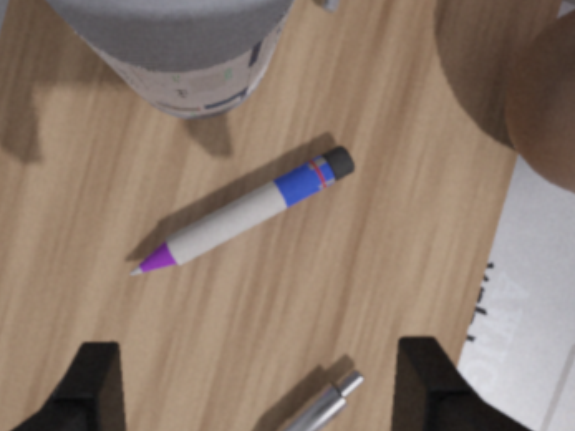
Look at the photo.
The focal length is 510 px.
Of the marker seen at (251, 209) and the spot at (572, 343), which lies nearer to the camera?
Closer: the marker seen at (251, 209)
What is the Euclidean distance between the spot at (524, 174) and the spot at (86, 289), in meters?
~0.177 meters
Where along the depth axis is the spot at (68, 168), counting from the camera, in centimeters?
18.4 centimeters.
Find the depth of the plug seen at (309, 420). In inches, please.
Maybe 7.6 inches.
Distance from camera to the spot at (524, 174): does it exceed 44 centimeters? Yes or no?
No
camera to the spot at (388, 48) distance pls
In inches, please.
The spot at (388, 48) sits about 7.7 inches away.
